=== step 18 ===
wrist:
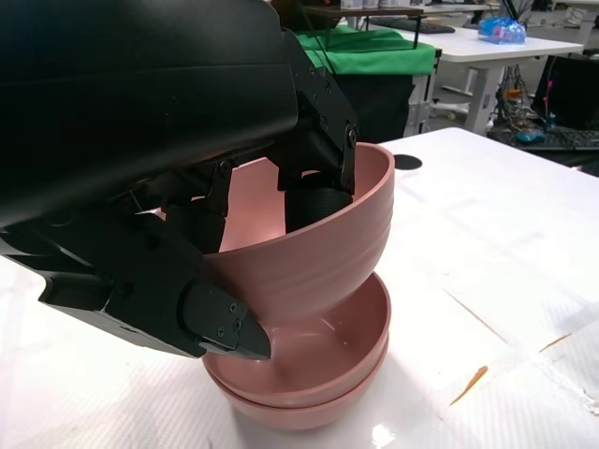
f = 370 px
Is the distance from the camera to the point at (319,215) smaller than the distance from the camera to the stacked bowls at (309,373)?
yep

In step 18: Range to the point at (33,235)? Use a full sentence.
The distance from the camera to the point at (33,235) is 2.7 inches.

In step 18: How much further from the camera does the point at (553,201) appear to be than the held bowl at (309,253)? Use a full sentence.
The point at (553,201) is farther from the camera than the held bowl at (309,253) by 13.7 inches.

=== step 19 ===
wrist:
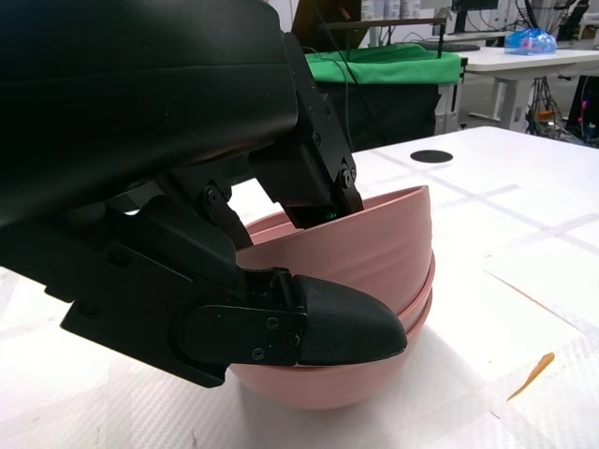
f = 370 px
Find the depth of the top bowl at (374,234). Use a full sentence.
Relative to the camera, the top bowl at (374,234) sits at a depth of 5.4 inches.

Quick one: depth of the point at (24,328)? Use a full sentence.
In camera coordinates, the point at (24,328) has a depth of 10.4 inches.

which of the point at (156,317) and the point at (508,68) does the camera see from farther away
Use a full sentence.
Comparing the point at (156,317) with the point at (508,68), the object at greater depth is the point at (508,68).

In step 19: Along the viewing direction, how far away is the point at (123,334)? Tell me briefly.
The depth at the point at (123,334) is 3.2 inches.

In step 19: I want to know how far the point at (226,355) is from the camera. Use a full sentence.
Relative to the camera, the point at (226,355) sits at a depth of 3.5 inches.

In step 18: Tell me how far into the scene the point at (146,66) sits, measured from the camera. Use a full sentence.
The distance from the camera to the point at (146,66) is 2.5 inches.

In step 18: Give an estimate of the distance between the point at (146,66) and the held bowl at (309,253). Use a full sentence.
From the point at (146,66) to the held bowl at (309,253) it is 3.1 inches.

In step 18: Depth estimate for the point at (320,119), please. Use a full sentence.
The camera sees the point at (320,119) at a depth of 4.5 inches.

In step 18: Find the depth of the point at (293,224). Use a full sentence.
Measured from the camera, the point at (293,224) is 5.6 inches away.

